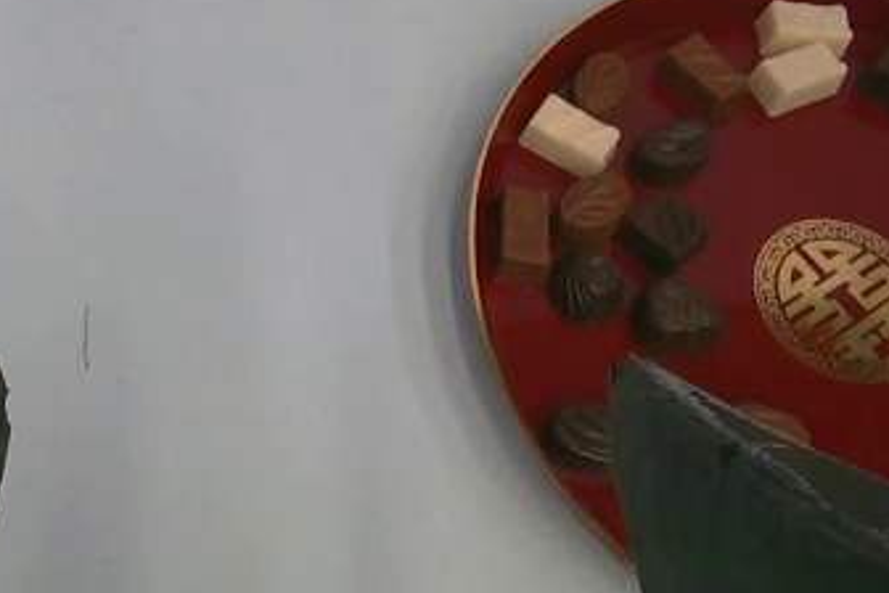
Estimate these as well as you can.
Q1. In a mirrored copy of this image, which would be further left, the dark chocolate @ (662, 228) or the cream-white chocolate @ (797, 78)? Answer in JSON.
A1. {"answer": "the cream-white chocolate"}

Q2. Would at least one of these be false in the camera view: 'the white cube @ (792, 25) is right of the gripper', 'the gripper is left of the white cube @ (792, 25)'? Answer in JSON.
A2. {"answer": "no"}

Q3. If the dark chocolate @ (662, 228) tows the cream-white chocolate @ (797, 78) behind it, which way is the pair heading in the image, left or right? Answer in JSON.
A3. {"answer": "left"}

